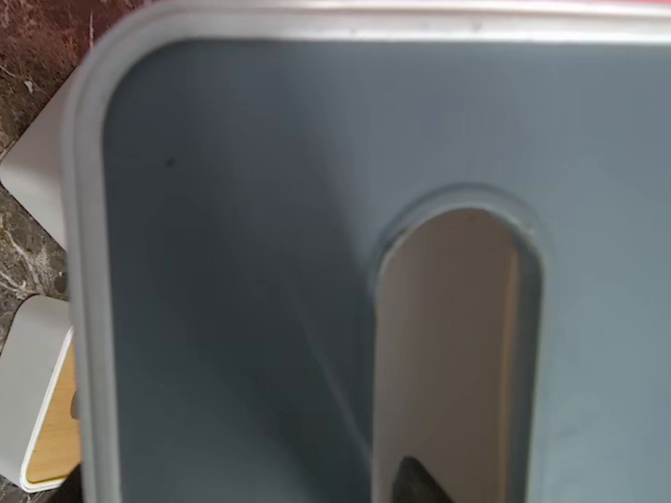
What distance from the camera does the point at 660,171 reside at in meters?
0.087

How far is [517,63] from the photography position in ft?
0.254

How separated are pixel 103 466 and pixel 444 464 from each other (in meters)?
0.079

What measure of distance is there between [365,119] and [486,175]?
0.81 inches

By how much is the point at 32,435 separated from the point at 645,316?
1.197 feet

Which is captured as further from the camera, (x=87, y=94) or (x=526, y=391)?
(x=526, y=391)

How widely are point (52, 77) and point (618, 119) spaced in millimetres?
383

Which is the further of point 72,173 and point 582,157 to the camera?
point 582,157

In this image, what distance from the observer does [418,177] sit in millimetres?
76

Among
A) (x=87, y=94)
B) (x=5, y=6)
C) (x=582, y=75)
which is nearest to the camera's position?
(x=87, y=94)

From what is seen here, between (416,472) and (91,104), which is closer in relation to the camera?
(91,104)

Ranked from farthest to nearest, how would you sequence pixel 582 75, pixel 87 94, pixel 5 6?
pixel 5 6 → pixel 582 75 → pixel 87 94

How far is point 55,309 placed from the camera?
0.348 m

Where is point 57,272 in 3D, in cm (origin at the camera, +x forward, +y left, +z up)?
(38.3, 23.7, -1.7)

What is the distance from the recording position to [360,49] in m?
0.070

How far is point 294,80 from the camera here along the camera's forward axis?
0.067 meters

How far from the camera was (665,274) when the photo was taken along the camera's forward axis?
0.304 ft

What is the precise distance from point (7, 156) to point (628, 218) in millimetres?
364

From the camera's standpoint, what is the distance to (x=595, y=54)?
3.18 inches

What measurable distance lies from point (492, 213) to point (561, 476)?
0.047 m

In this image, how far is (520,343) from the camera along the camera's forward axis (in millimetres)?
98

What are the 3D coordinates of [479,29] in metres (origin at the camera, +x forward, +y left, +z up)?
(0.075, -0.021, 0.031)

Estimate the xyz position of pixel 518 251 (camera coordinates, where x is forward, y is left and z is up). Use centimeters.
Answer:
(8.8, -2.9, 0.0)
